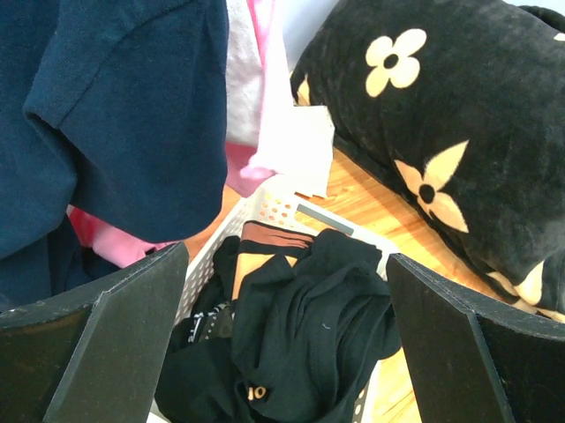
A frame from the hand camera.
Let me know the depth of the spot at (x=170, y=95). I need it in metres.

0.172 m

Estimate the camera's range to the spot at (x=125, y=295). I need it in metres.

0.095 m

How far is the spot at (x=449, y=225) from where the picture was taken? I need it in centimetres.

54.4 cm

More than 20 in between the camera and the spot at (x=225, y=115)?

no

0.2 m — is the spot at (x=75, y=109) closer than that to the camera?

yes

